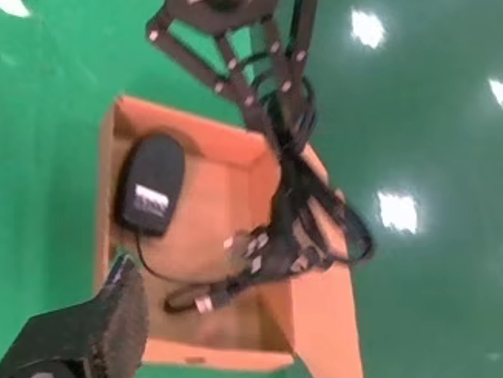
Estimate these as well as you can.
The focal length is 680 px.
- How wide does the mouse located at column 151, row 185 measure? I need it in m. Answer in JSON.
- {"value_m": 0.060}
- Say the depth of the box located at column 224, row 344. I need it in m. Answer in JSON.
- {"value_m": 0.669}
